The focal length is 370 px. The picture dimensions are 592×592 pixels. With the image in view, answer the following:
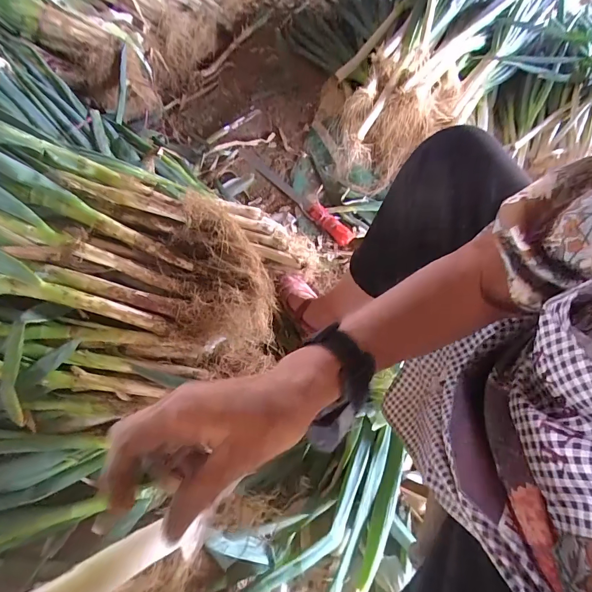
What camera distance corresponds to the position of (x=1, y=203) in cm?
56.7

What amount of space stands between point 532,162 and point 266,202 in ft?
2.60

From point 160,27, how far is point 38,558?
1.37 m

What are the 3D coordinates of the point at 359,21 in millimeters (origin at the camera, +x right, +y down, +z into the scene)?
(206, -884, 1187)

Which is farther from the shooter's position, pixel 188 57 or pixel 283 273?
pixel 188 57

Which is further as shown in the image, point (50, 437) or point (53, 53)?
point (53, 53)

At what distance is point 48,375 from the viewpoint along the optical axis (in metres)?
0.56

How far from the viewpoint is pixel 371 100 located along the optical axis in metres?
1.02

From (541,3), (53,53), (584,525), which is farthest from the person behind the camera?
(541,3)

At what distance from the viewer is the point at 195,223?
665 millimetres

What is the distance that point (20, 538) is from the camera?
0.60m

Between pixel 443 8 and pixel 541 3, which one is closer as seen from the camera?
pixel 443 8

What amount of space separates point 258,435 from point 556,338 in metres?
0.22

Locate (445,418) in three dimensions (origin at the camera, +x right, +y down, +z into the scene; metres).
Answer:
(0.164, 0.134, 0.403)

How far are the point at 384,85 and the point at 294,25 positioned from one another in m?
0.59

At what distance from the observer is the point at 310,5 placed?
1612 millimetres

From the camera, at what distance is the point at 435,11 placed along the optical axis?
129.0 centimetres

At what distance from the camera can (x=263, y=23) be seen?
1453mm

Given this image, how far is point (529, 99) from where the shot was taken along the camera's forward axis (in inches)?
46.57

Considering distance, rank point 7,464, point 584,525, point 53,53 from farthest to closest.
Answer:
1. point 53,53
2. point 7,464
3. point 584,525

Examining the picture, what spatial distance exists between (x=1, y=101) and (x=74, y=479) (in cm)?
75.8

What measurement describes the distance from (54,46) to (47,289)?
830mm

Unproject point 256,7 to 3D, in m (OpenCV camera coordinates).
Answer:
(-0.159, -1.155, 1.472)
